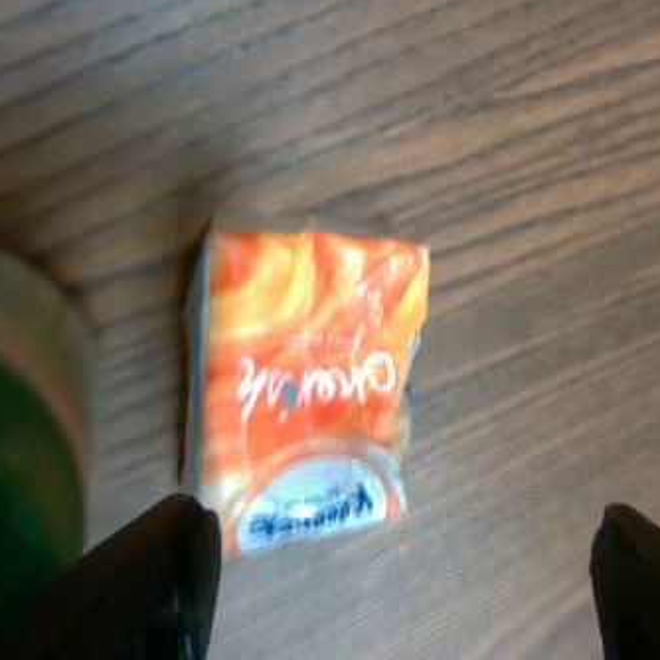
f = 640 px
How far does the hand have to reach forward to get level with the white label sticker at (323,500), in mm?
I'd say 41mm.
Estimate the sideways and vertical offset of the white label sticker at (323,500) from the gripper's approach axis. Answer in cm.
It's 1.7cm left and 3.2cm down.
